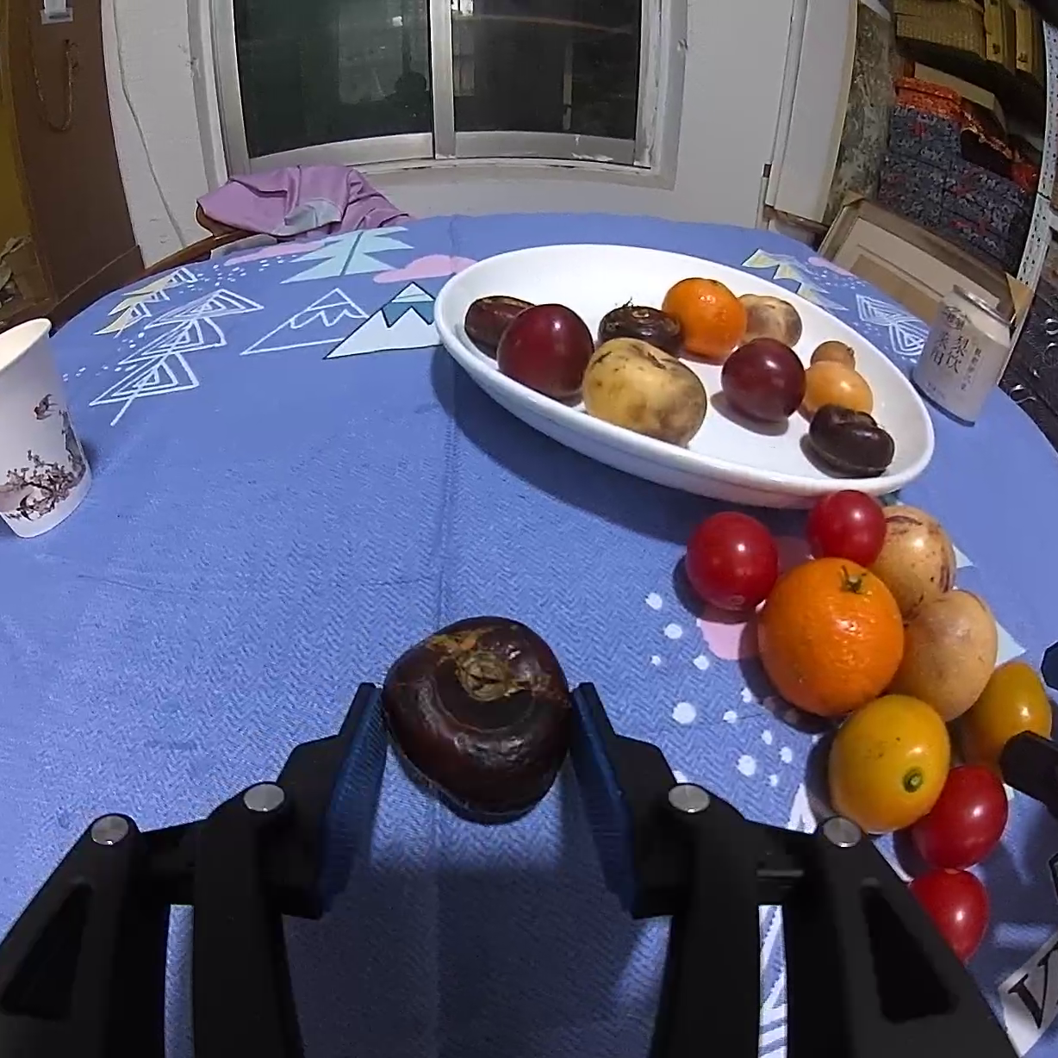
Prompt: Horizontally in the photo, is the path from the dark brown fruit at (475, 701) to the white oval plate at (738, 468) to the right or to the left?
Response: right

Prompt: Is the dark brown fruit at (475, 701) narrow enough to grasp if the fingers open to 2 in?
Response: yes

Prompt: On the image's horizontal axis, does the dark brown fruit at (475, 701) fall left or right of the purple garment at (289, 200)?
Response: right

Prompt: If a person carried the purple garment at (289, 200) to the white oval plate at (738, 468), would they be moving it farther from the camera or closer to the camera?
Response: closer

Prompt: The dark brown fruit at (475, 701) stays put while the purple garment at (289, 200) is moved to it. Is that move closer to the camera or farther from the camera?
Response: closer

Prompt: For the white oval plate at (738, 468) to reach the purple garment at (289, 200), which vertical direction in the image does it need to move?
Response: up

Prompt: In image coordinates, must the dark brown fruit at (475, 701) move up or down to reach the white oval plate at (738, 468)?
Response: up

